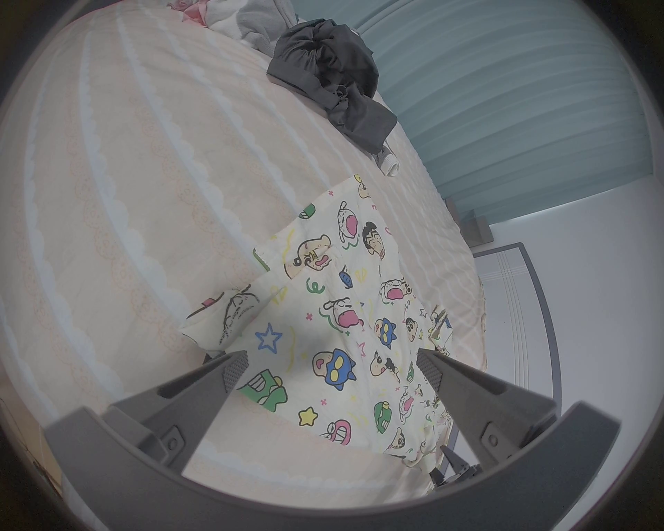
- Can you tell how far the spot at pixel (168, 303) is from the camera?
- approximately 10.1 centimetres
- Identify the one closer to the camera: the spot at pixel (267, 193) or the spot at pixel (204, 240).
- the spot at pixel (204, 240)
- How far back from the lens is the spot at pixel (294, 268)?
- approximately 17.4 centimetres
